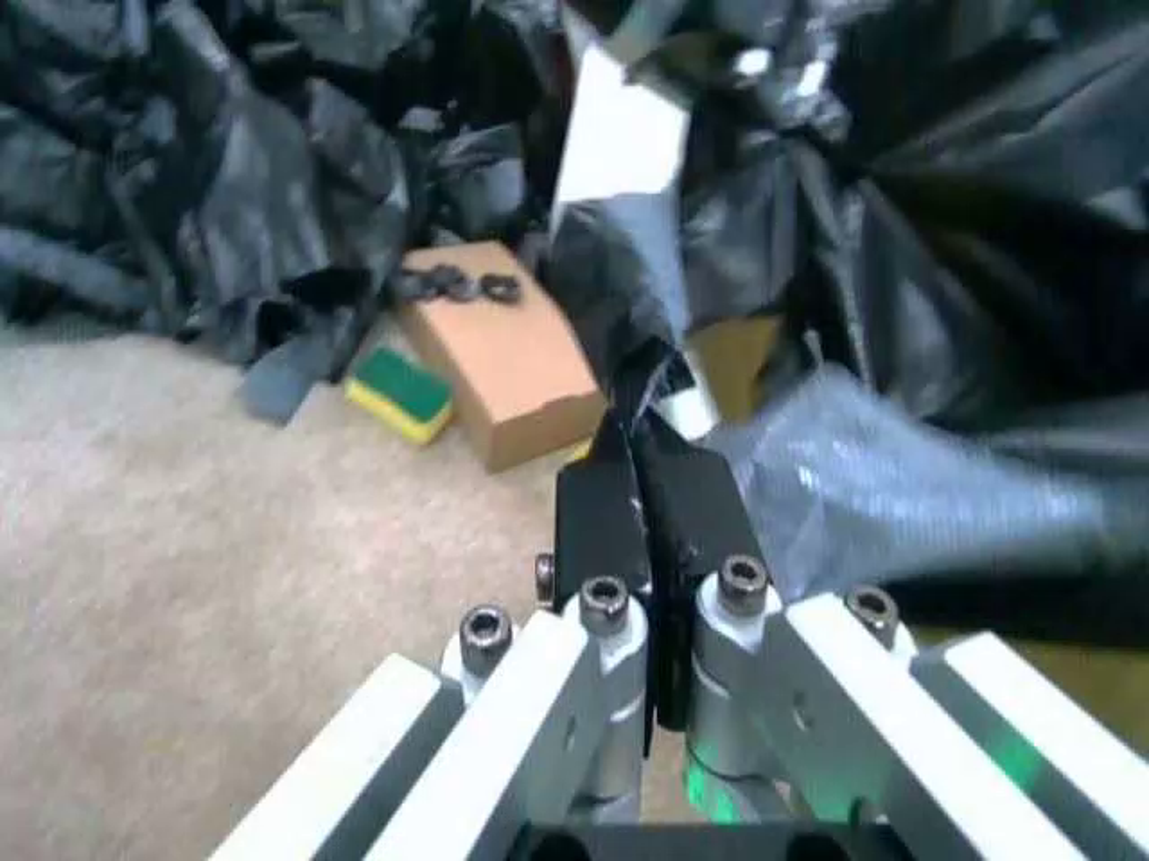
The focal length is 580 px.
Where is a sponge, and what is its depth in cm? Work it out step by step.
Location: (401, 393)
Edges: (362, 366), (446, 424)
Span in the image = √((446 - 362)² + (424 - 366)²) = 102 px
Physical span ≈ 11.3 cm
Distance = focal length · physical span / span in the image = 580 · 11.3 / 102 = 64.3 cm
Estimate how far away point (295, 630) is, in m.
0.485
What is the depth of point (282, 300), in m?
0.629
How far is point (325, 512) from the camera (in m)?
0.569
